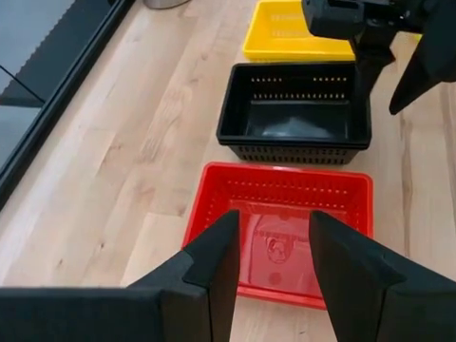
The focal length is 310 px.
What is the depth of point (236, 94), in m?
0.364
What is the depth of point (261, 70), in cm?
37.1
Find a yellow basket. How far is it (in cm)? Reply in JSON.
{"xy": [280, 42], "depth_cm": 46.0}
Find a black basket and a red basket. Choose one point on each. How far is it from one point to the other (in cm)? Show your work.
Black basket: pixel (295, 120), depth ≈ 39.0 cm
Red basket: pixel (275, 194), depth ≈ 31.1 cm
Gap in the image plane ≈ 9.5 cm
Depth gap = 39.0 − 31.1 = 7.9 cm
Straight-line distance = √(gap in the image plane² + depth gap²) = √(9.5² + 7.9²) = 12.4 cm
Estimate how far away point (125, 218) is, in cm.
36.3
